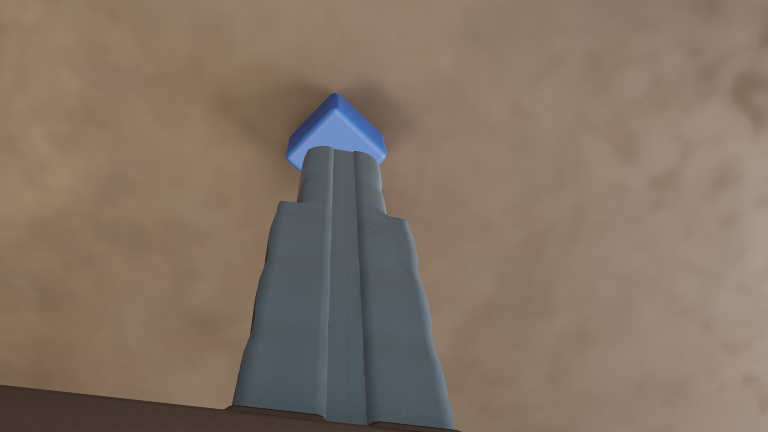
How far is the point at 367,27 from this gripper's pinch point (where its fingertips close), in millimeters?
128

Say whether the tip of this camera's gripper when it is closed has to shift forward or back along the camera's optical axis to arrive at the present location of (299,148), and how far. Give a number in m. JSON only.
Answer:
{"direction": "forward", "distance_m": 0.092}

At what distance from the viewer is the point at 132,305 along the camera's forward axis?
0.36 meters

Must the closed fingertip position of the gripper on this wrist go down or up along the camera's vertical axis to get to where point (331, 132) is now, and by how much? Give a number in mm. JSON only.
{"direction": "up", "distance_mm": 27}

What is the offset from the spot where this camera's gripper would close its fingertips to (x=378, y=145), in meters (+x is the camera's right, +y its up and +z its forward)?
(0.012, 0.022, 0.096)

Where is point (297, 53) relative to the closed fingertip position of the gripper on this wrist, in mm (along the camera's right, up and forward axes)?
(-25, 64, 105)

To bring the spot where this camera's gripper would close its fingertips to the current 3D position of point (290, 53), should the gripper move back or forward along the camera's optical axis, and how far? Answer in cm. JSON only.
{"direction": "forward", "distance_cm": 10.5}

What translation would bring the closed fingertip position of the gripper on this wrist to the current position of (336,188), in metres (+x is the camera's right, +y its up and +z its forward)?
(0.002, -0.002, -0.034)

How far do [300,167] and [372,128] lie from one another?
1.59 inches

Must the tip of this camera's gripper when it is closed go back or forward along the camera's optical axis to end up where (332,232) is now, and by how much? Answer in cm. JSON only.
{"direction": "back", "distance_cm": 5.8}

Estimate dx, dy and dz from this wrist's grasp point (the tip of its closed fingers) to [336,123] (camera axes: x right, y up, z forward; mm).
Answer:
(-6, 31, 89)

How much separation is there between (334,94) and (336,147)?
0.03 meters

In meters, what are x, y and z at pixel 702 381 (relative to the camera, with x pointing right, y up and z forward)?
(0.184, -0.096, 0.403)

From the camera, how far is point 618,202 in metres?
0.35

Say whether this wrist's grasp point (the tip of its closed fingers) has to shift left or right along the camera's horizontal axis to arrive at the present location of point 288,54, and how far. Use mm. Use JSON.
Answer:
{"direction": "left", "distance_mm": 29}

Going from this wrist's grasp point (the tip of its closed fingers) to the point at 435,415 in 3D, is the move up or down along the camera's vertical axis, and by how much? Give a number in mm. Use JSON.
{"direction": "down", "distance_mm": 37}

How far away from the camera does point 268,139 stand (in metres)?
0.33

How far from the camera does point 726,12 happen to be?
318 mm

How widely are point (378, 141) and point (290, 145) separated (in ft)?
0.13

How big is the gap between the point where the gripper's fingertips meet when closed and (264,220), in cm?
14.5
